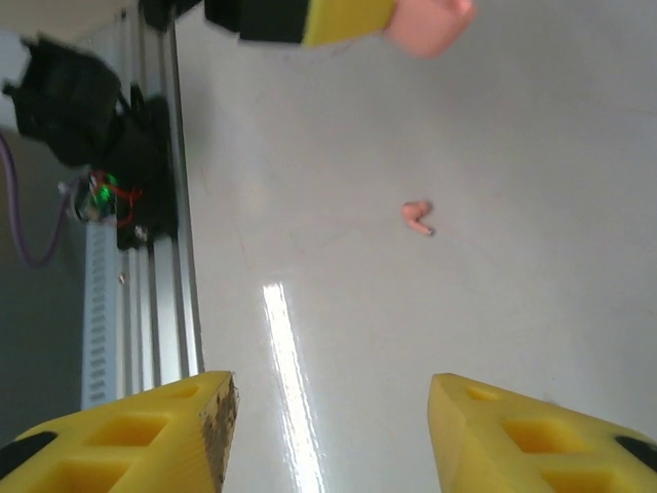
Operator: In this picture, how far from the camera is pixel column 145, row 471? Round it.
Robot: approximately 5 centimeters
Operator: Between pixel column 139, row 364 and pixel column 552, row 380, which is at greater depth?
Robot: pixel column 139, row 364
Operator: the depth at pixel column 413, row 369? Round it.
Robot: approximately 29 centimeters
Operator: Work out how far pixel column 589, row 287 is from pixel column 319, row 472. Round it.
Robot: approximately 23 centimeters
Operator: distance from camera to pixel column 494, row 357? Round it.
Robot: approximately 28 centimeters
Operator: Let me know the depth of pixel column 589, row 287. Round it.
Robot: approximately 28 centimeters
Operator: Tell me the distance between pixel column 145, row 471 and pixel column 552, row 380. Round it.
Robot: approximately 28 centimeters
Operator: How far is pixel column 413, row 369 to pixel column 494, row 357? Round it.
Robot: approximately 6 centimeters
